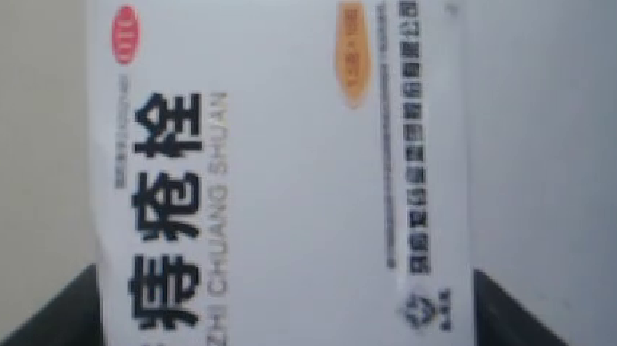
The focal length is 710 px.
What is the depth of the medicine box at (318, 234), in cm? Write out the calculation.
True span ≈ 4.8 cm
Edges: (99, 244), (467, 228)
Span in pixels = √((467 - 99)² + (244 - 228)²) = 368 px
Depth = focal length · true span / span in pixels = 710 · 4.8 / 368 = 9.3 cm
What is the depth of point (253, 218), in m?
0.093
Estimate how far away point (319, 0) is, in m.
0.096
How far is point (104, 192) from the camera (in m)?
0.094
